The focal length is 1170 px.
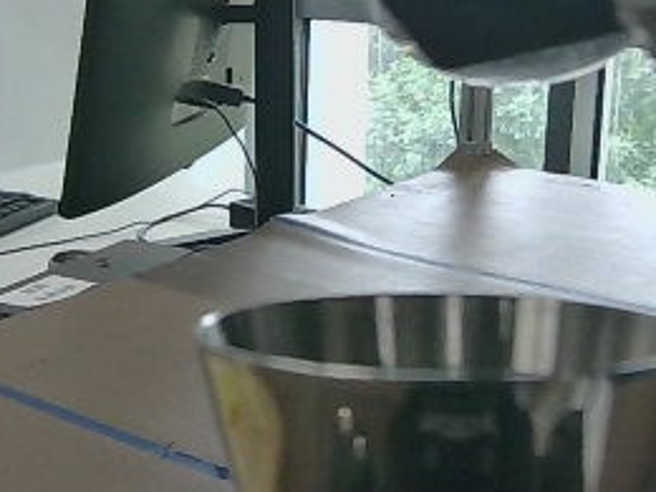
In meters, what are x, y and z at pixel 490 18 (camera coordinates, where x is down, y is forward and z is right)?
(-0.031, 0.156, 0.022)

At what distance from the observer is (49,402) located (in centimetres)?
70.8

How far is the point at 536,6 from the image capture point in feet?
0.488

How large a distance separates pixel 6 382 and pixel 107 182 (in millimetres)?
309

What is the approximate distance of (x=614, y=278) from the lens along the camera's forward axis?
98.5cm

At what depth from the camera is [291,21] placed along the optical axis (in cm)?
115.8

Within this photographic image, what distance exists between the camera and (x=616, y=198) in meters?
1.251

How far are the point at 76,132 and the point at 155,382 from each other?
0.284 m

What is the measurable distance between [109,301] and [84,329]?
6.3cm

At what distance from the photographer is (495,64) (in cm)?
16.1

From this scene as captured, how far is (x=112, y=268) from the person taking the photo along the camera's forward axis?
1077mm

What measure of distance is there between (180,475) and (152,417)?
0.076m

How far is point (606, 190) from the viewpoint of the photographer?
4.231 feet

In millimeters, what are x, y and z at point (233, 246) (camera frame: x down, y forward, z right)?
(-1, 1031, -83)

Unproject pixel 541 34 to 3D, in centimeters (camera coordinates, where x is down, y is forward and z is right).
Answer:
(-2.8, 15.1, 2.8)

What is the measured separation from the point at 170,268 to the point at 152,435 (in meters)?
0.308

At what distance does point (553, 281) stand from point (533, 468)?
74.5 cm

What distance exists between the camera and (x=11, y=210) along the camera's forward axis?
1441 millimetres
